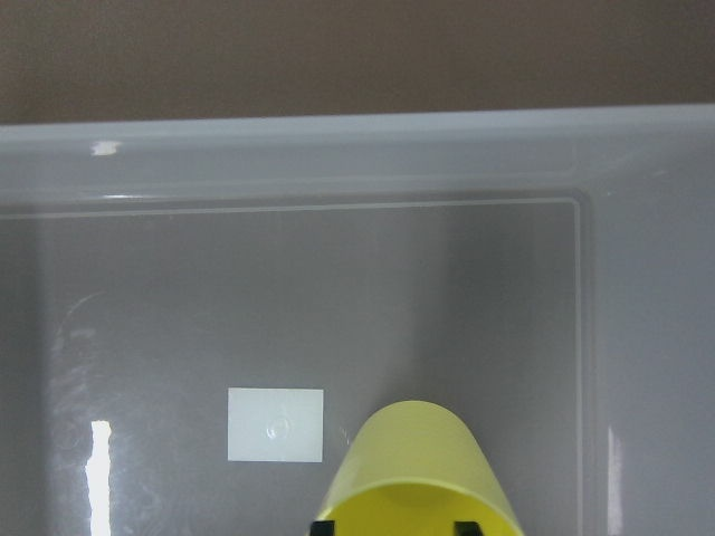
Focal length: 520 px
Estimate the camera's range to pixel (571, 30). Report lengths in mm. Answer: 243
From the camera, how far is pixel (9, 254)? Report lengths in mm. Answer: 244
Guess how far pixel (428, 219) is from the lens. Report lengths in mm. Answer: 244
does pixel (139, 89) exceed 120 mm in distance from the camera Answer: Yep.
